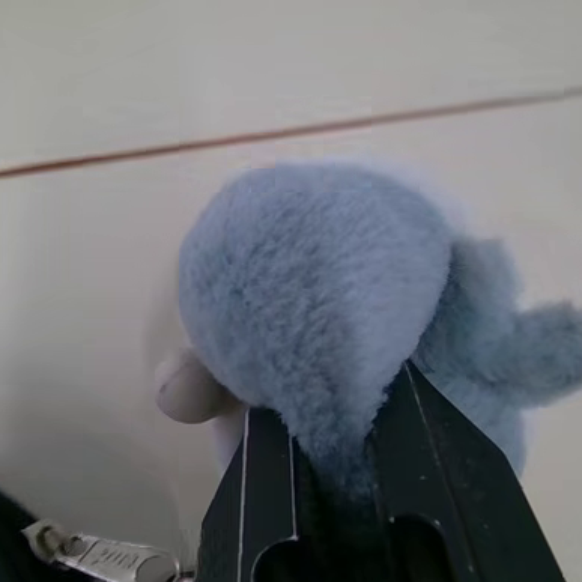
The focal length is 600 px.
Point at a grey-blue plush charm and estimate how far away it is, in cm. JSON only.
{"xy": [322, 300], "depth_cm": 7.3}
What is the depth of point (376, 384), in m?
0.073
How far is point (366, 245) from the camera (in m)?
0.076
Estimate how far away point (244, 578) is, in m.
0.061
